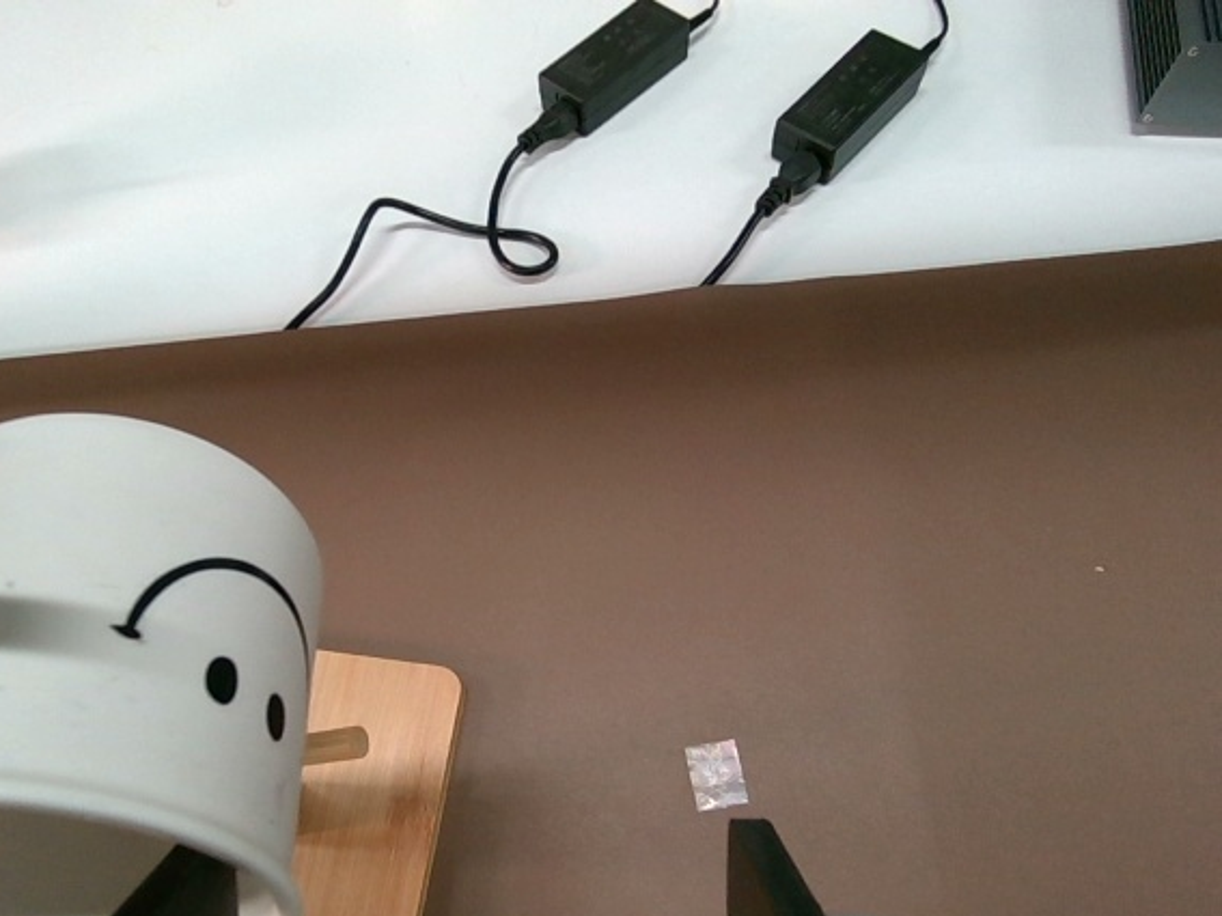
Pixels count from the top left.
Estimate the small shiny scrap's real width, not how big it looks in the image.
Around 2.5 centimeters
